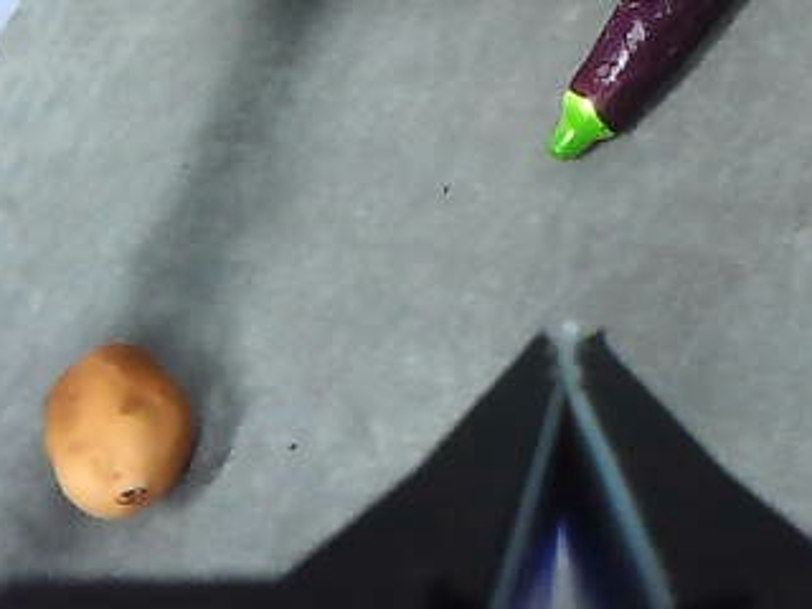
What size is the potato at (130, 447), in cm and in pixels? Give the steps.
True size ≈ 7.7 cm
Endpoints: (59, 376), (170, 488)
Size in pixels = √((170 − 59)² + (488 − 376)²) = 158 px
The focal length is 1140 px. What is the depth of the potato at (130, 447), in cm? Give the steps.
Distance = focal length × true size / size in pixels = 1140 × 7.7 / 158 = 55.6 cm
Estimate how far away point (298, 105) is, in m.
0.656
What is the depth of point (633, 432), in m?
0.103
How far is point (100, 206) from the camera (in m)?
0.715
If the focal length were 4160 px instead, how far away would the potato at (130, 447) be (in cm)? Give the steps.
Distance = focal length × true size / size in pixels = 4160 × 7.7 / 158 = 202.7 cm
